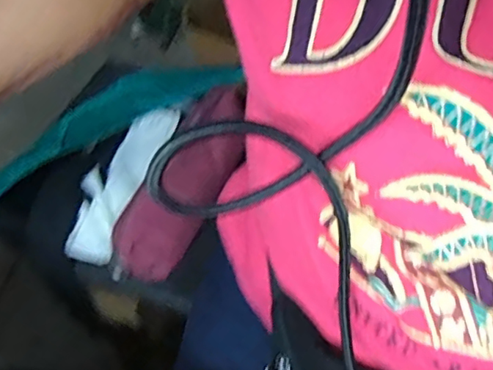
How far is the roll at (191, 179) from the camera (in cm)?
59.2
